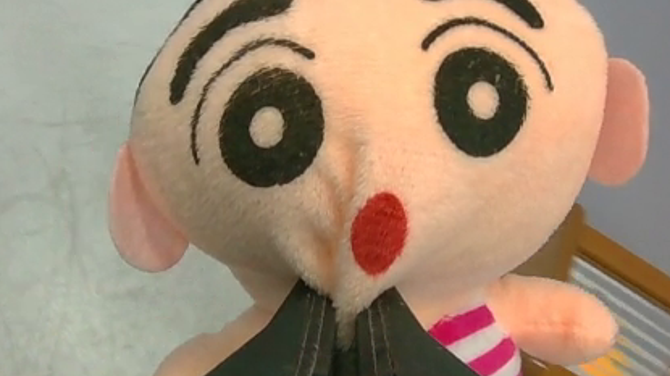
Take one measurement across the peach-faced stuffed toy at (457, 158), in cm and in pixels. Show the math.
Physical size: about 11.9 cm
Opposite edges: (117, 165), (645, 155)
Size in the image = sqrt((645 - 117)^2 + (165 - 155)^2) = 528 px
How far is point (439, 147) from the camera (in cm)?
12.0
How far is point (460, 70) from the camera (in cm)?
12.2
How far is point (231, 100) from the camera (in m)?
0.12
